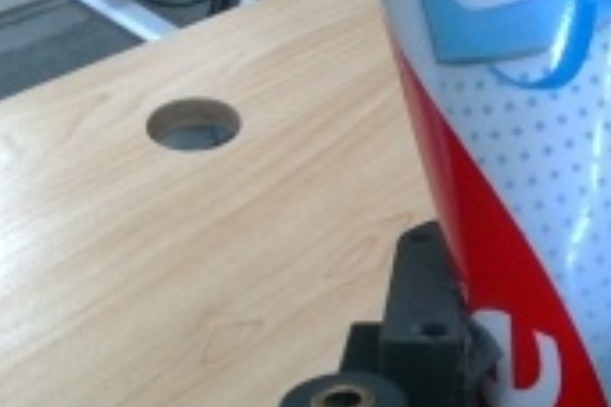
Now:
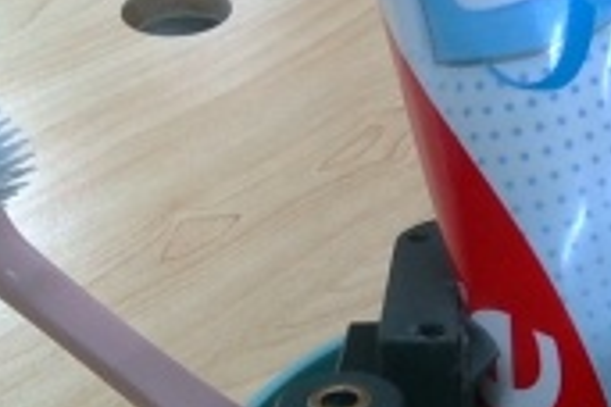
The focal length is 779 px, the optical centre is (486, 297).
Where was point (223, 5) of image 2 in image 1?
[233, 118]
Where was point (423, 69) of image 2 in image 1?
moved
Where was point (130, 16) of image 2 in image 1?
[153, 128]
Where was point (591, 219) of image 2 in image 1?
moved
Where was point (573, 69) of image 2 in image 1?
moved
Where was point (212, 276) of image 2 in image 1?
[244, 376]
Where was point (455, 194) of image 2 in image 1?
on the gripper
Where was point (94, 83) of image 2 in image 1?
[130, 198]
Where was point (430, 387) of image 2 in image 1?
on the gripper
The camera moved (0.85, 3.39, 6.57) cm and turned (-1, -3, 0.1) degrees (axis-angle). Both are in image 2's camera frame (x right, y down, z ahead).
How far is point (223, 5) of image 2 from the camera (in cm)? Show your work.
In image 1: (233, 118)
Lens distortion: small
With the camera's turn undone = (233, 118) rotated by (1, 3, -0.1) degrees = (276, 107)
Parallax in y = 107 - 5 = 102 px
Pixels from centre = 107 - 297 = -190 px
Depth = (focal length * move down - pixels from centre * move ahead) / parallax = (779 * 3.39 - (-190) * 6.57) / 102 = (2640.81 - (-1248.3)) / 102 = 3889.11 / 102 = 38.1 cm
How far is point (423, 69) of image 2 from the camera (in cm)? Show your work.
In image 1: it moved, so can't triangulate
Estimated depth ≈ 7.9 cm
